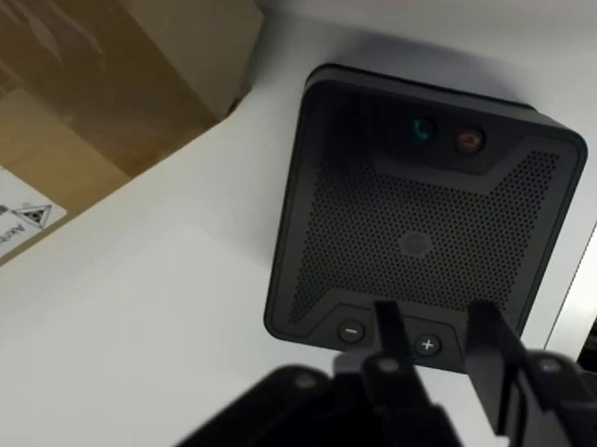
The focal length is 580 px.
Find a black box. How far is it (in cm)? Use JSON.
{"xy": [423, 219], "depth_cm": 24.4}
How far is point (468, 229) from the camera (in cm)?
24.7
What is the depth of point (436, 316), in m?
0.261
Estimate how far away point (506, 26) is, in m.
0.282
